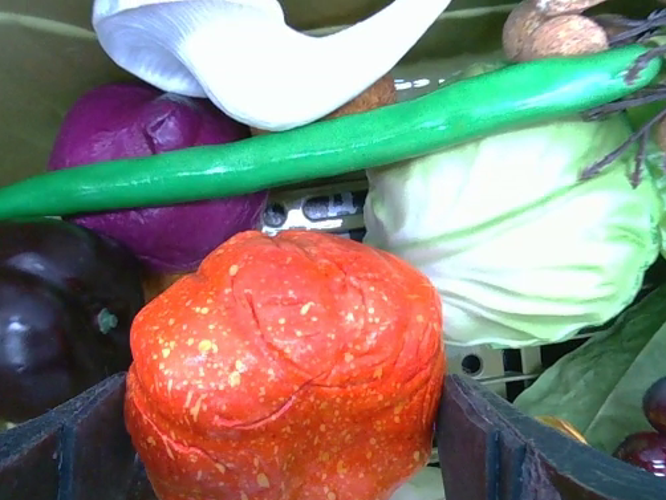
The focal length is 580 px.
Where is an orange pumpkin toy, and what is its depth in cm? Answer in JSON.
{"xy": [284, 385], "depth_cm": 10.6}
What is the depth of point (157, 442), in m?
0.114
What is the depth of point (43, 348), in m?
0.153
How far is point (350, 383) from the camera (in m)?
0.111
